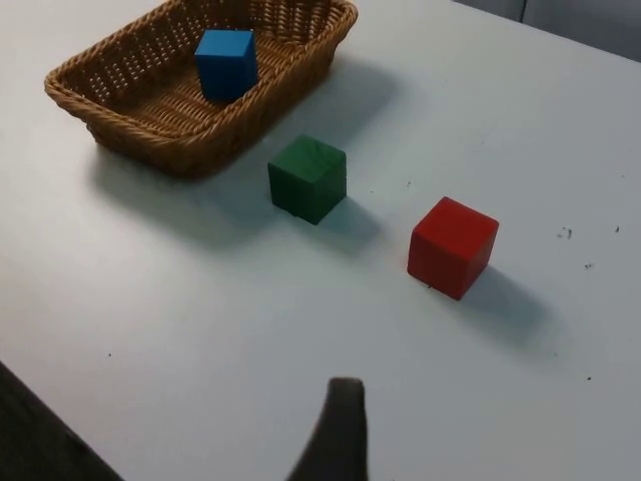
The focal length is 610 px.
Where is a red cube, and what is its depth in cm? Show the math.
Position in the image: (453, 241)
Edge pixels: (431, 285), (469, 208)
Apparent size = sqrt((469 - 431)**2 + (285 - 208)**2) = 86 px
Physical size ~ 6.8 cm
Distance = focal length * physical size / apparent size = 610 * 6.8 / 86 = 48.2 cm
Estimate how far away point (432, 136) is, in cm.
62.5
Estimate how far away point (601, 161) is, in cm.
59.5
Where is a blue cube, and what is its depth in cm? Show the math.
Position in the image: (225, 54)
Edge pixels: (226, 30), (226, 100)
Apparent size = 100 - 30 = 70 px
Physical size ~ 7.0 cm
Distance = focal length * physical size / apparent size = 610 * 7.0 / 70 = 61.0 cm
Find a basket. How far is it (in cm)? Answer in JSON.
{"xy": [132, 87], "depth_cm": 66.0}
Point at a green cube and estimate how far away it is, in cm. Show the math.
Position in the image: (307, 172)
Edge pixels: (291, 213), (323, 143)
Apparent size = sqrt((323 - 291)**2 + (213 - 143)**2) = 77 px
Physical size ~ 6.7 cm
Distance = focal length * physical size / apparent size = 610 * 6.7 / 77 = 53.1 cm
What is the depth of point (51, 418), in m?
0.432
